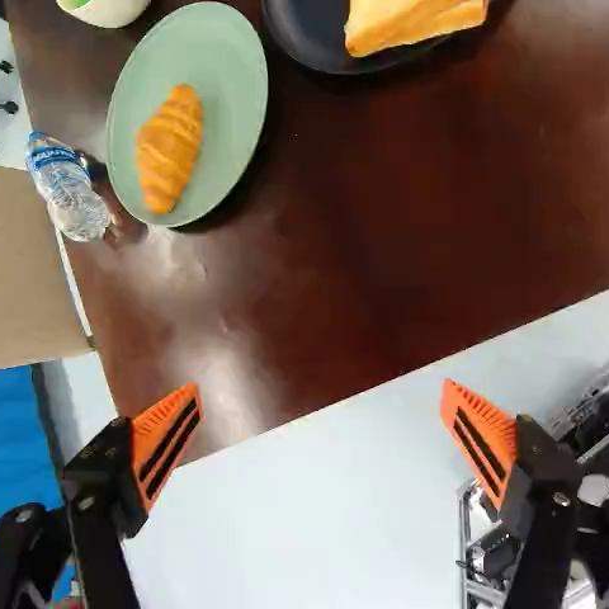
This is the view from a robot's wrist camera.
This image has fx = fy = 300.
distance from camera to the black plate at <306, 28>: 295 mm
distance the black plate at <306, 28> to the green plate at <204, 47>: 135 mm
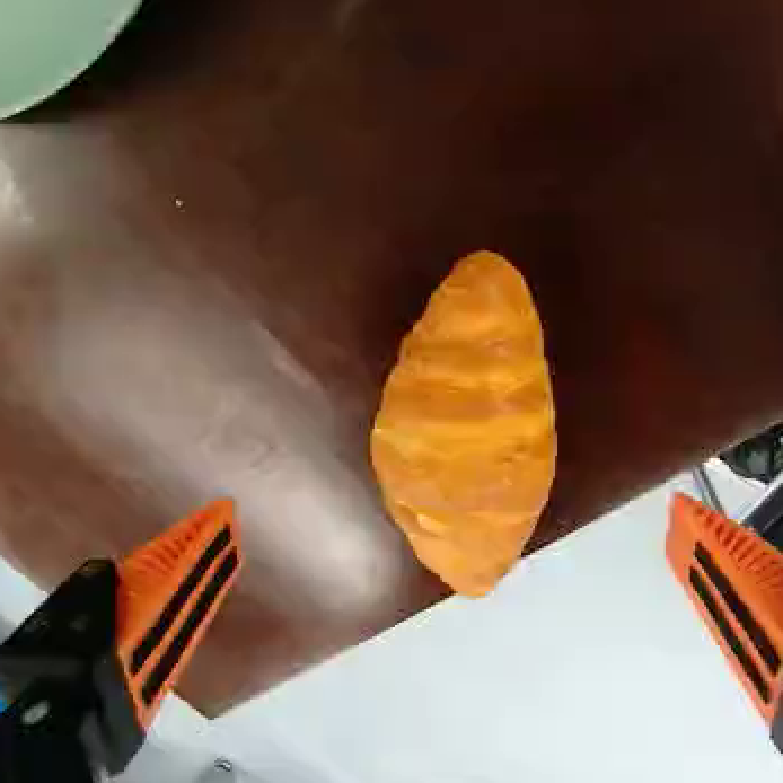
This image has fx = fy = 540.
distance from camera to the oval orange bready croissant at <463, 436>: 178 mm
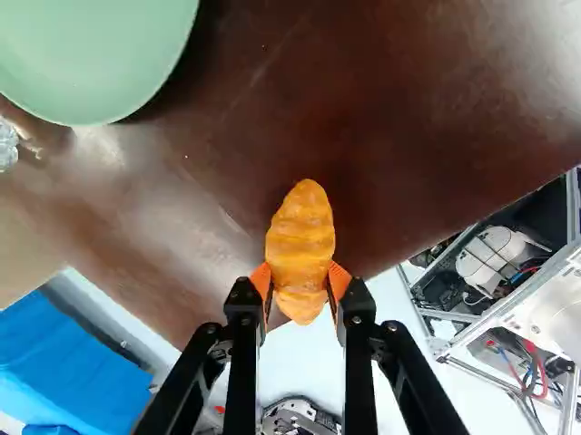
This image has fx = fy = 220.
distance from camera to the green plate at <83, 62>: 170 mm
